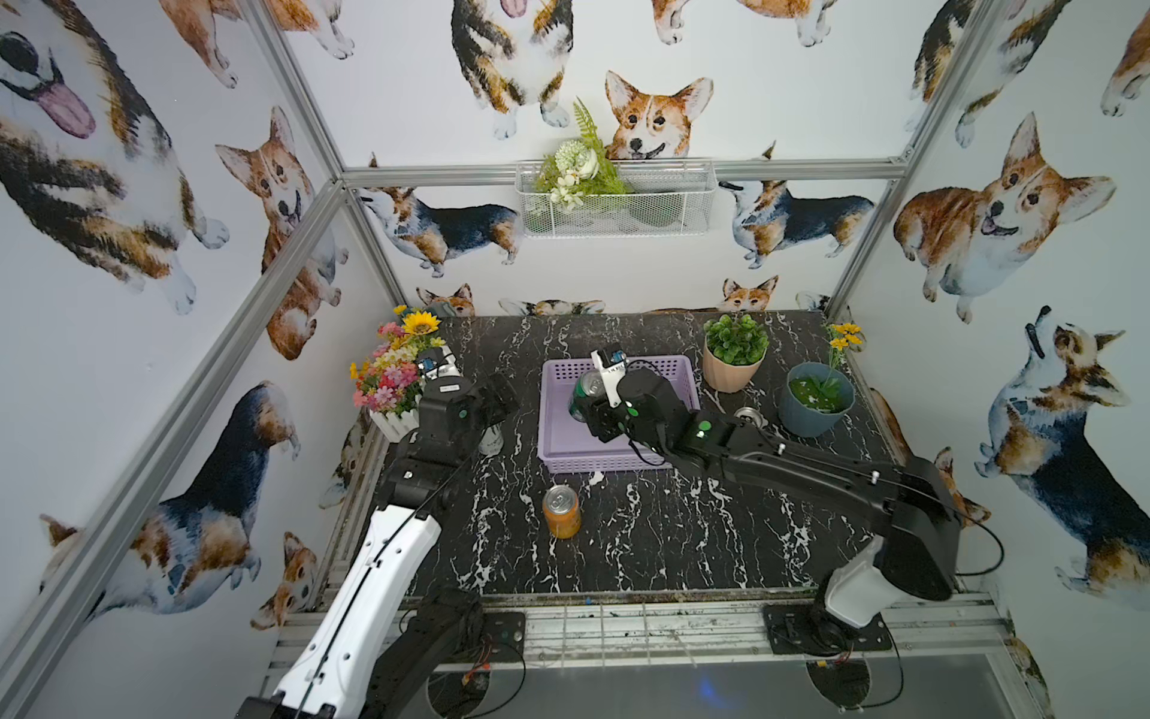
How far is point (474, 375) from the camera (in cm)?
111.9
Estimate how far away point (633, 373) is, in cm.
60.7
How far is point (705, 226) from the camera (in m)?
0.957
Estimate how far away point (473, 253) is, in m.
1.111
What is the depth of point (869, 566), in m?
0.532
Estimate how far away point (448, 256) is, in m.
1.122
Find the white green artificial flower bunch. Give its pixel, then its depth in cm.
(564, 188), 81.2 cm
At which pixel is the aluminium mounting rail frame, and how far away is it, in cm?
(963, 628), 76.9 cm
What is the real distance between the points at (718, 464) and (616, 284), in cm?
75.2
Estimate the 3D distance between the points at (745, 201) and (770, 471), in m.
0.714
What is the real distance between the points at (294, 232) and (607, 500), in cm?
77.0
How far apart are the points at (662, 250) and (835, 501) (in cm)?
77.7
